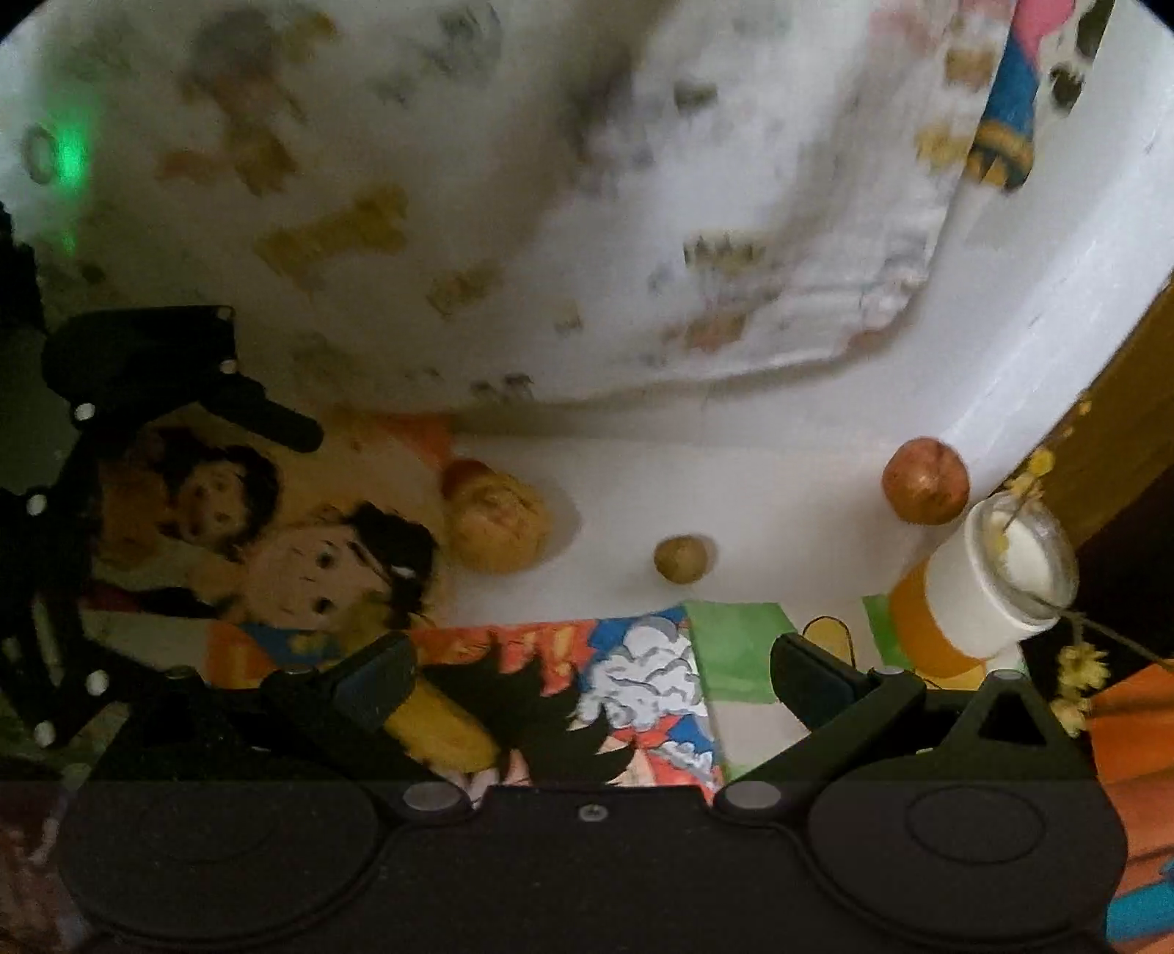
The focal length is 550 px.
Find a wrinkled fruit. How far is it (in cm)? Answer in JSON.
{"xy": [499, 531], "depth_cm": 26.6}
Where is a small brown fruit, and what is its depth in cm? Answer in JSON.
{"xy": [682, 559], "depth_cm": 30.0}
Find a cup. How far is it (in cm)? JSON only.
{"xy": [990, 579], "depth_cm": 23.3}
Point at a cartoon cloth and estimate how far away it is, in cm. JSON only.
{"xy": [646, 674], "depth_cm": 28.0}
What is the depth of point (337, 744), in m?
0.067
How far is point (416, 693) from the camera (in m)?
0.230
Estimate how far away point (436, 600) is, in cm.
28.8
